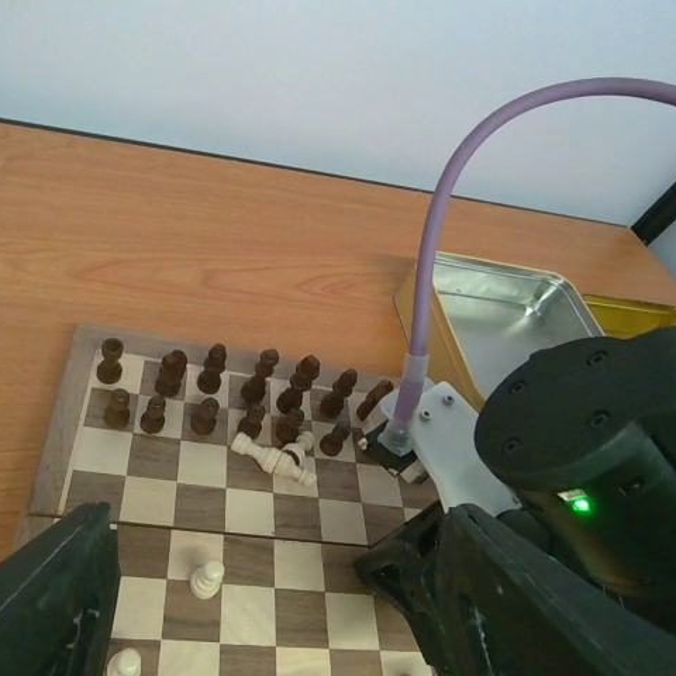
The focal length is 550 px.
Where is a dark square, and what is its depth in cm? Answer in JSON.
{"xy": [299, 609], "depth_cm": 30.9}
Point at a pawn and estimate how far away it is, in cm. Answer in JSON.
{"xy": [152, 421], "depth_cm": 34.6}
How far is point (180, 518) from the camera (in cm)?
32.1
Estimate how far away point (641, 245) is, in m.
0.813
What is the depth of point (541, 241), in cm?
73.1
